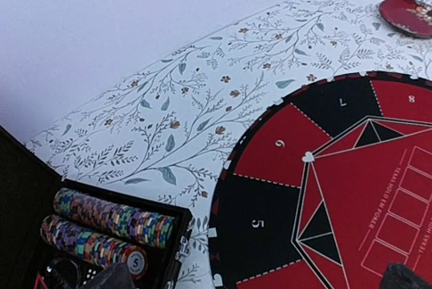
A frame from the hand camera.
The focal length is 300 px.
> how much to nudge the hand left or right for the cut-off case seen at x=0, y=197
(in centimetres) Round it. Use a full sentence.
The side-to-side move that centers the gripper on the cut-off case seen at x=0, y=197 is 33 centimetres to the left.
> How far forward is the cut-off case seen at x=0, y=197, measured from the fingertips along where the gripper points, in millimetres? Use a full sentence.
To be level with the cut-off case seen at x=0, y=197, the gripper must still advance 157 millimetres.
